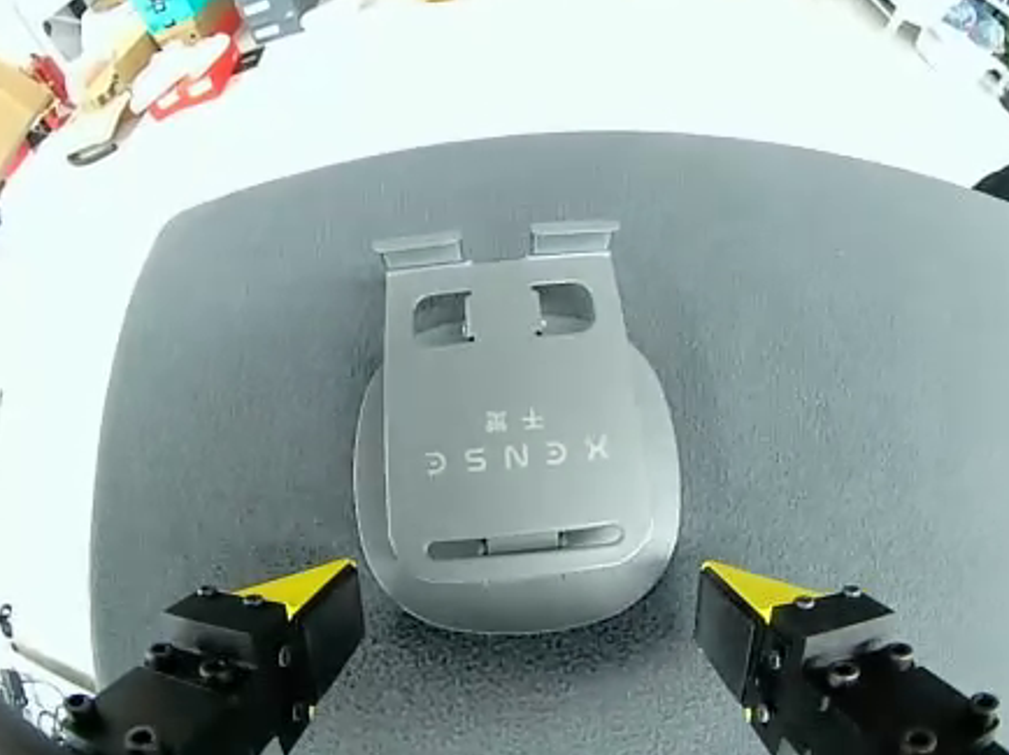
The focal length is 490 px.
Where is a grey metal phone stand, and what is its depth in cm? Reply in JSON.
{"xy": [514, 458], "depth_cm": 10.4}
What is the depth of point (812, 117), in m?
1.195
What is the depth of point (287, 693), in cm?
6.5
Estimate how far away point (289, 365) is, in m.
0.132
